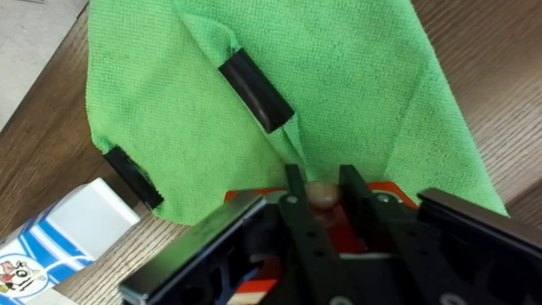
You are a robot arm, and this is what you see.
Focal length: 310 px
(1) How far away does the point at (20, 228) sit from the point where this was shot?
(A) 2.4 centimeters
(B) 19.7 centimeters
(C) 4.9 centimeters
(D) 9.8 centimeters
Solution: (B) 19.7 centimeters
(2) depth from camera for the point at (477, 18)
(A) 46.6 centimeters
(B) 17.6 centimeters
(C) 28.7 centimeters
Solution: (B) 17.6 centimeters
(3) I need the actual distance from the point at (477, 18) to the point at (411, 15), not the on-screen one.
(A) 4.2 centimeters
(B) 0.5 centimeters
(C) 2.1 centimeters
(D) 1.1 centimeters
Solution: (A) 4.2 centimeters
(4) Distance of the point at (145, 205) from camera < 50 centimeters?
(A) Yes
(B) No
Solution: (A) Yes
